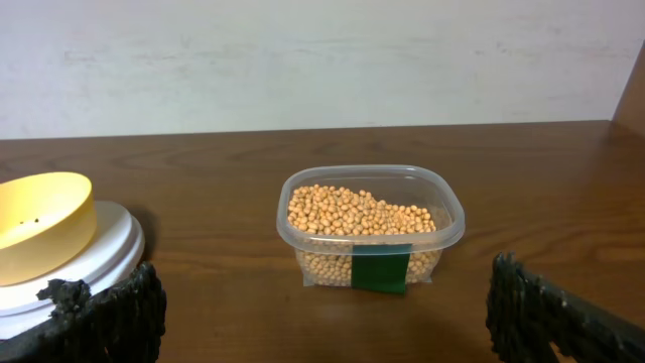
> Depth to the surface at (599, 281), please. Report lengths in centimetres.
29.5
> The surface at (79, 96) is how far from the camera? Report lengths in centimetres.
56.6
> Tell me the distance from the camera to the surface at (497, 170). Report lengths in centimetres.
46.5
